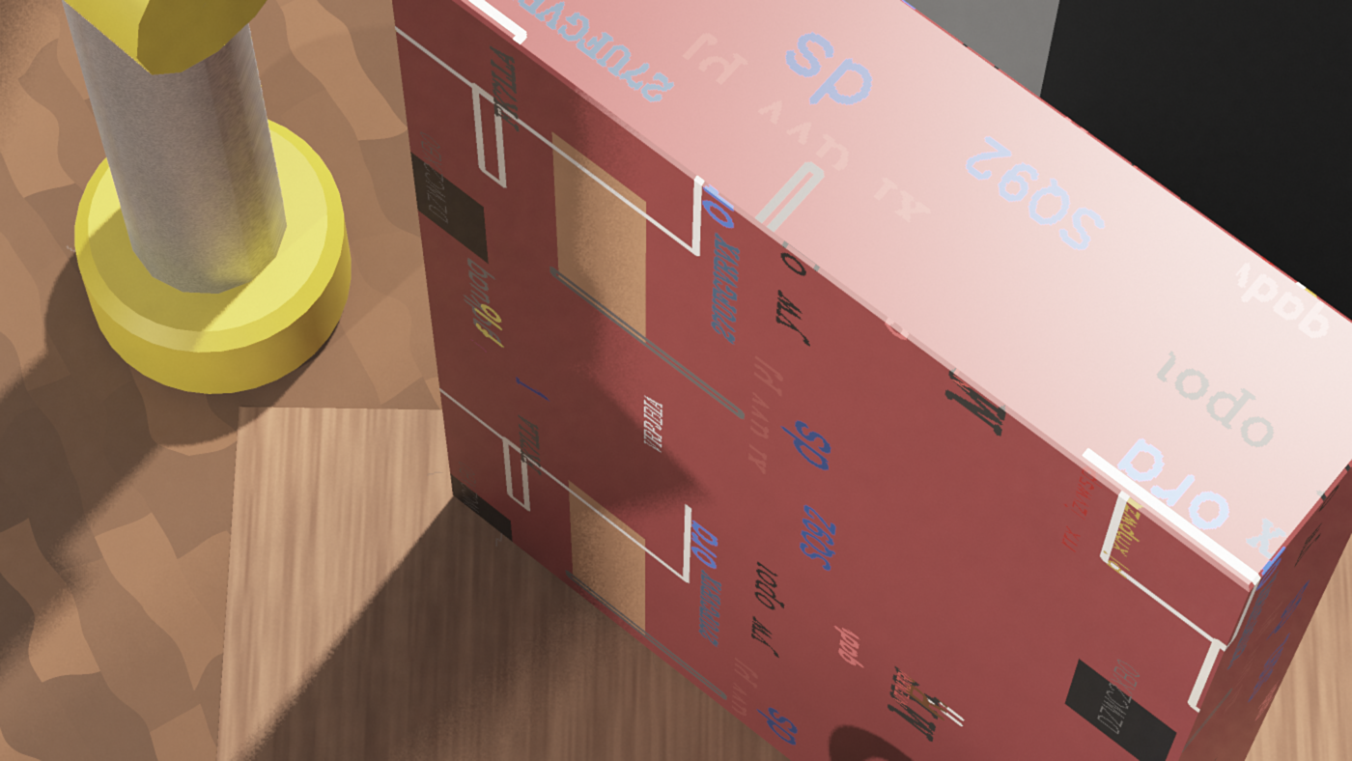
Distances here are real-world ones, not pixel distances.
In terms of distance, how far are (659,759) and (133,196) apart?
19.4 cm

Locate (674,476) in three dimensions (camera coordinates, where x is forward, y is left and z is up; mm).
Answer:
(860, 0, -22)

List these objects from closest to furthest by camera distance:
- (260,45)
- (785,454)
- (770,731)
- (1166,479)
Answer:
(1166,479) < (785,454) < (770,731) < (260,45)

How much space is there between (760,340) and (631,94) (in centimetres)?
6.3

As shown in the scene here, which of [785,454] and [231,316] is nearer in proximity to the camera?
[785,454]

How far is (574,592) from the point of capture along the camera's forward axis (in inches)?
38.89

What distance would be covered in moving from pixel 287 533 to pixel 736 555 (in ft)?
0.55

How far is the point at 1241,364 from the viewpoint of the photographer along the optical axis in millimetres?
703

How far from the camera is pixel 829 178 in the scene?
2.356ft

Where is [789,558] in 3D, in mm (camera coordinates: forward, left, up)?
(849, -25, -40)

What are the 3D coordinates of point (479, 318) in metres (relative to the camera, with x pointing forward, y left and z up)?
(0.870, 0.045, 0.014)

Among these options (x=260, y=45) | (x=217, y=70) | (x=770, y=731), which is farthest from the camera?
(x=260, y=45)

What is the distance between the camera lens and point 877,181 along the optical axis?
0.72m

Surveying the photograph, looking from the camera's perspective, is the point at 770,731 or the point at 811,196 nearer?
the point at 811,196

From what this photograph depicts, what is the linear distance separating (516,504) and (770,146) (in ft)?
0.86

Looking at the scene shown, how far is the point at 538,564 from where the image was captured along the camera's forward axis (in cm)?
99.1

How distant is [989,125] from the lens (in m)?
0.72

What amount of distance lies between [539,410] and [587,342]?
6.4 centimetres

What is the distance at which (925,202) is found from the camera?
716mm

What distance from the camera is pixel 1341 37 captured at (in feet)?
4.74

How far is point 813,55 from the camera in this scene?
728mm

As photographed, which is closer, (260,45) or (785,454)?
(785,454)

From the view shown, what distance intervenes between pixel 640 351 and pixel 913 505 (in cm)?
7.6
